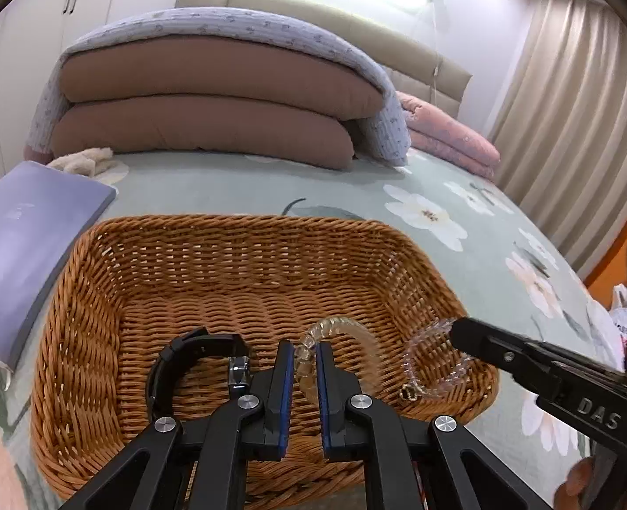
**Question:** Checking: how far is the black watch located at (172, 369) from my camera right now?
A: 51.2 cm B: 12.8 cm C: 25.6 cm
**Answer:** B

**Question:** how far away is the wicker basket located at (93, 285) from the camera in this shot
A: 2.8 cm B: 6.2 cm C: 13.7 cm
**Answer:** C

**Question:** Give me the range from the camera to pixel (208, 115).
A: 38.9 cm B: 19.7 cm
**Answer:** A

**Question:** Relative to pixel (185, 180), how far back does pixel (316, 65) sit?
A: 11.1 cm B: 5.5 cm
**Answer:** B

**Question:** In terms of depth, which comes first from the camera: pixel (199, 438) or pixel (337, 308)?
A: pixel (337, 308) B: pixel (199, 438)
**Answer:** B

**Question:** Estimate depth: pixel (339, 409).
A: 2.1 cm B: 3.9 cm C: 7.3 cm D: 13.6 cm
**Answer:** C

